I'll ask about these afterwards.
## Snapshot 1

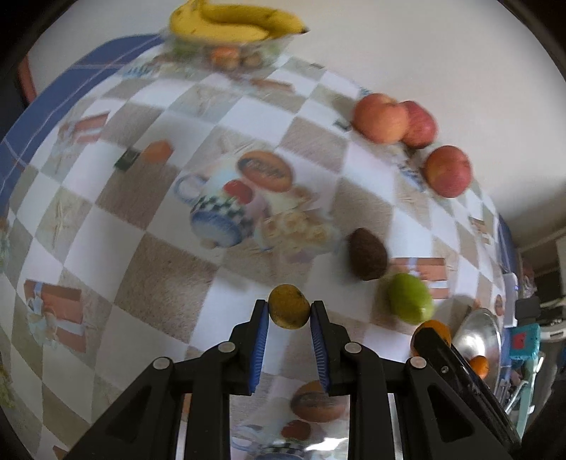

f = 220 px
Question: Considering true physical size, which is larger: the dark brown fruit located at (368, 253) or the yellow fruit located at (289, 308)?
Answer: the dark brown fruit

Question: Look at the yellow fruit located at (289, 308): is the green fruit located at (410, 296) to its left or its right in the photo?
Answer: right

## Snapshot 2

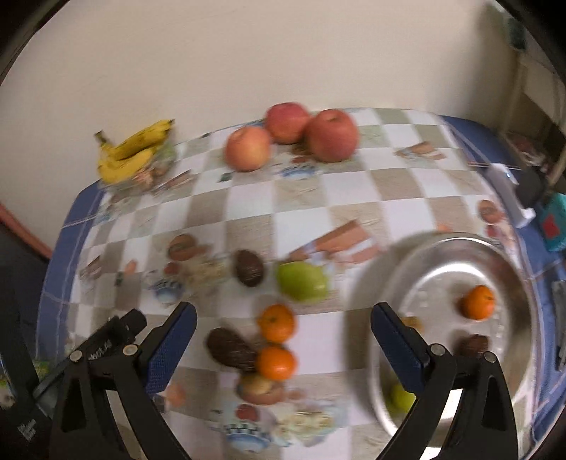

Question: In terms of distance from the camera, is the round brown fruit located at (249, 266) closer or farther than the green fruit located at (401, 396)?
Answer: farther

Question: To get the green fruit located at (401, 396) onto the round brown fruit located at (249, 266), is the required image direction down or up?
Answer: up

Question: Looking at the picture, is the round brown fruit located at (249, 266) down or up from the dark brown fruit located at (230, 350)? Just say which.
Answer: up

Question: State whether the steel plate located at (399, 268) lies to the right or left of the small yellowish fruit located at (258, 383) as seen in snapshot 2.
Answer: right

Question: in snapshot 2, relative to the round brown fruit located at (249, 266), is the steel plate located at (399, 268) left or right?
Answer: right

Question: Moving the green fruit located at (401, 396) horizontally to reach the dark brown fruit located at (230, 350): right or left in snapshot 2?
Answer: left

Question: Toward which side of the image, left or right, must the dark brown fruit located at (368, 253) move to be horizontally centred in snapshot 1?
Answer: left

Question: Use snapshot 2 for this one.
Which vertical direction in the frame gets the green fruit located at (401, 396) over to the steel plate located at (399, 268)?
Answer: up

